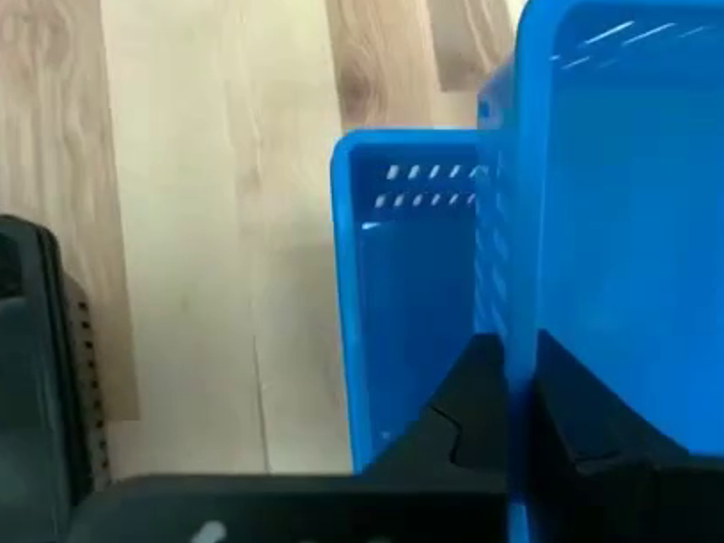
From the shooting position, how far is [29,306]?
0.165 meters

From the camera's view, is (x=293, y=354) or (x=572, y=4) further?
(x=293, y=354)

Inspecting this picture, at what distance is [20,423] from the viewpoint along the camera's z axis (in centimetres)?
21.8

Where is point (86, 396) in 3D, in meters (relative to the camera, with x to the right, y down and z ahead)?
(-0.084, 0.038, 0.189)

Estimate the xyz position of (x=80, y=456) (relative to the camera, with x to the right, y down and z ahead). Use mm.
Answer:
(-76, 50, 168)

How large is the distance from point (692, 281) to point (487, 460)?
0.391ft

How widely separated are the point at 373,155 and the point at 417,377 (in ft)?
0.306

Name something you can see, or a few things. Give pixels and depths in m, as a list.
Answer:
- blue basket (717, 206): 0.144 m

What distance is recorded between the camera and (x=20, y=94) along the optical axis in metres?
0.236

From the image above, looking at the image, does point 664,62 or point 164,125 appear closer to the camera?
point 664,62

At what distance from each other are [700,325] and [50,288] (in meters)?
0.182

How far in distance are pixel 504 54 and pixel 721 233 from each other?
0.449ft

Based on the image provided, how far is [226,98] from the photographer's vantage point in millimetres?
239

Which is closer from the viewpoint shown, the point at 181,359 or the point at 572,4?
the point at 572,4

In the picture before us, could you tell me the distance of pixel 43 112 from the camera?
0.235 meters

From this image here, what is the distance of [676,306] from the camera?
150 millimetres

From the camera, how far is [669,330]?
151mm

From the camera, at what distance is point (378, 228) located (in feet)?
0.727
